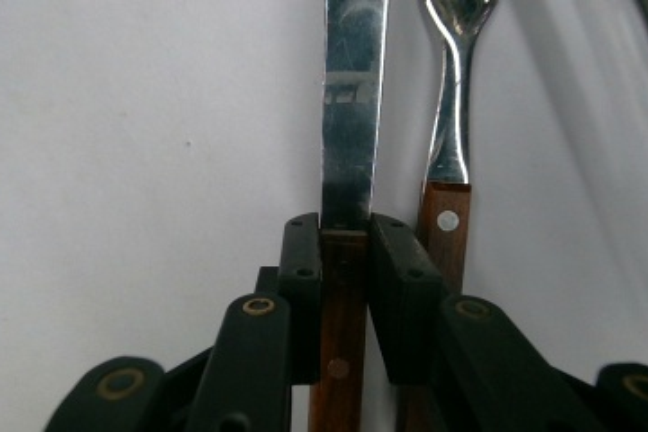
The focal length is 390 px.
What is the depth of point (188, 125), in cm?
11.4
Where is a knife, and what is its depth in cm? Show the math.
Pixel: (355, 17)
Opposite edges: (321, 214), (370, 216)
Span in the image = √((370 - 321)² + (216 - 214)²) = 49 px
Real span ≈ 1.1 cm
Distance from the camera = focal length · real span / span in the image = 390 · 1.1 / 49 = 8.8 cm
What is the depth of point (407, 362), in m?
0.07
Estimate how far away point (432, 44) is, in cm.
10.8
